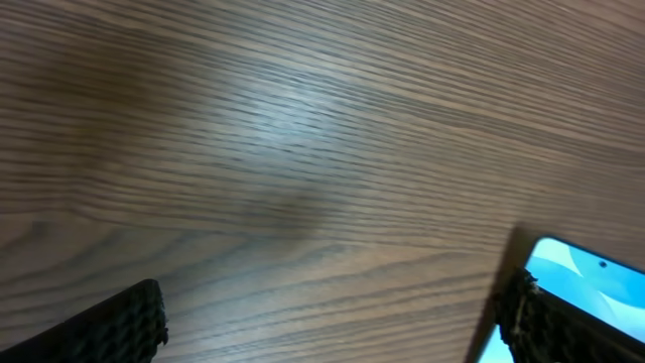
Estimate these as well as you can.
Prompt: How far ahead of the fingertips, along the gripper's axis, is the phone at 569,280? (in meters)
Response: Approx. 0.112 m

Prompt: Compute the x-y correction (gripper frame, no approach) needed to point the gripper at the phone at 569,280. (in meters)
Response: Right 0.182 m, down 0.097 m

